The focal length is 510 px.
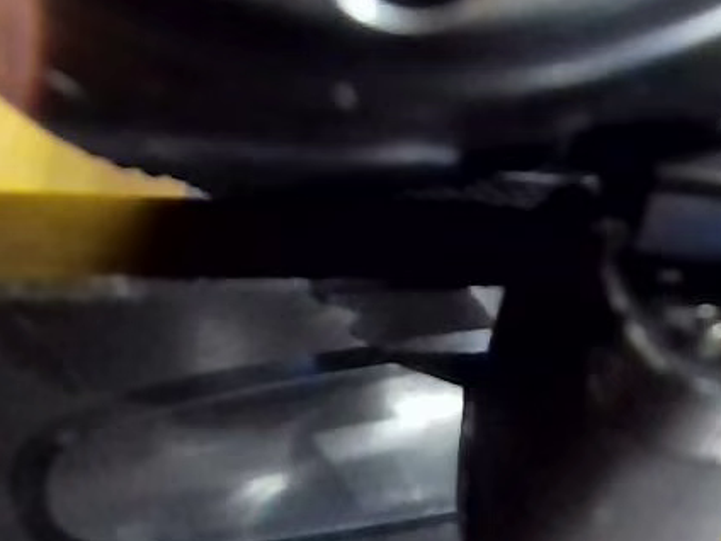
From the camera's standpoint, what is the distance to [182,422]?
85mm

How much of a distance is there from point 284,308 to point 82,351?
0.026 meters

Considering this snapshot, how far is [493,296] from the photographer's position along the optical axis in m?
0.061

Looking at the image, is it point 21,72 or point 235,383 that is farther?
point 235,383

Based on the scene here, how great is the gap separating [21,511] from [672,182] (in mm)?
101

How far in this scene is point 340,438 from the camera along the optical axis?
0.099m

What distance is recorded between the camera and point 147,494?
0.291 feet

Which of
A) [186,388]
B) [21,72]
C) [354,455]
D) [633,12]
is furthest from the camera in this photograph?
[354,455]

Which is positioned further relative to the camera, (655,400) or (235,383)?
(235,383)

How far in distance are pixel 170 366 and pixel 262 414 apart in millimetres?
20

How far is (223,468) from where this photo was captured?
9.1 cm

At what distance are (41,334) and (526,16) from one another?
6.3cm

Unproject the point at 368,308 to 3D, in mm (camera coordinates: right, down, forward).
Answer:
(1, 5, 64)

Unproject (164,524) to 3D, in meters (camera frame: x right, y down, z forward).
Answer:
(-0.035, 0.046, 0.093)

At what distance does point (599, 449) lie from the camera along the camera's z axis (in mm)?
45

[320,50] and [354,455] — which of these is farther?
[354,455]

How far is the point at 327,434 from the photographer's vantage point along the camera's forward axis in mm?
97

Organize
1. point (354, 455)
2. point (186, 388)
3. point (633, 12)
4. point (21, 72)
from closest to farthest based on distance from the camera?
point (633, 12) < point (21, 72) < point (186, 388) < point (354, 455)

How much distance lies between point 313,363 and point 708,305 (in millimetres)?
56

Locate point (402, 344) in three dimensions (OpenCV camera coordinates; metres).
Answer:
(0.006, 0.011, 0.074)

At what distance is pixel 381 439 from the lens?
10.5 cm

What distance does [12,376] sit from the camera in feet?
0.227

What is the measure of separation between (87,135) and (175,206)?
11 millimetres
